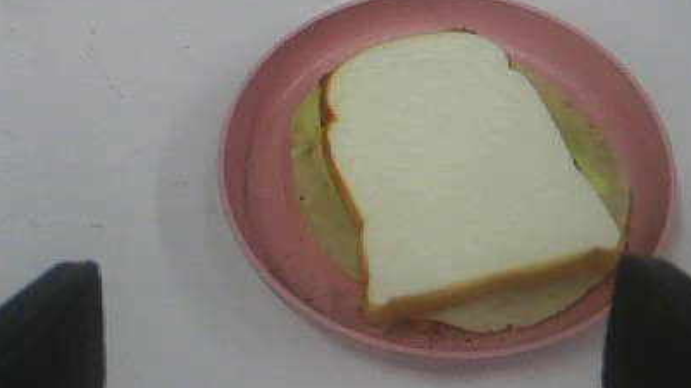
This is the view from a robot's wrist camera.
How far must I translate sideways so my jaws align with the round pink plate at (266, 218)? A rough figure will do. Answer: left: 4 cm
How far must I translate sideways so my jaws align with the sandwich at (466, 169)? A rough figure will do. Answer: right: 5 cm
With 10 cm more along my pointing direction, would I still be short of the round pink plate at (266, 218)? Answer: yep
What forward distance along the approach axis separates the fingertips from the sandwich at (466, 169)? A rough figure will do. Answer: approximately 23 cm
